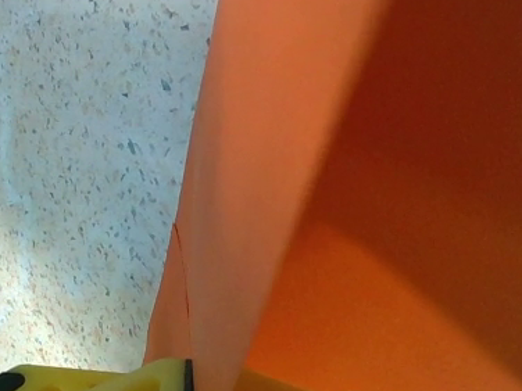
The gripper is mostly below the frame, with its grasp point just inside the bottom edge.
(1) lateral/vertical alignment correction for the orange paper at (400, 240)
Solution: right by 3.4 centimetres, up by 2.5 centimetres
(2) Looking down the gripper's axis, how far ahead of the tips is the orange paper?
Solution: 0.8 centimetres
